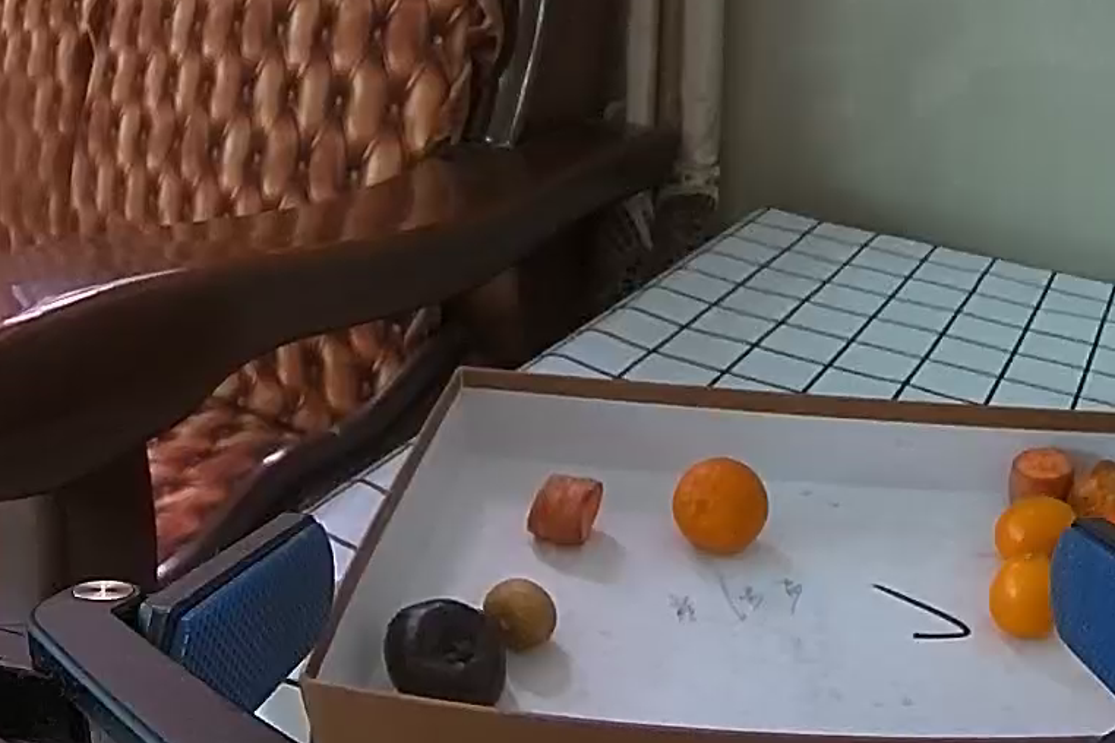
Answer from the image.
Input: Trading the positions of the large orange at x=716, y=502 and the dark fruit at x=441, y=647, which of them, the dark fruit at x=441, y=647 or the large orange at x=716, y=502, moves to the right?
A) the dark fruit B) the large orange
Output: A)
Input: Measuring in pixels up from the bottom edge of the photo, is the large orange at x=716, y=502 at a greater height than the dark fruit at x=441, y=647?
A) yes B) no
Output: A)
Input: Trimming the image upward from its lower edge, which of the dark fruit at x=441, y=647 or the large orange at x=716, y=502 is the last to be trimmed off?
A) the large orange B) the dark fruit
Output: A)
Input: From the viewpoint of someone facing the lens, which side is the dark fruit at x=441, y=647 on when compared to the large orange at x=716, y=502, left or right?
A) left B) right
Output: B)
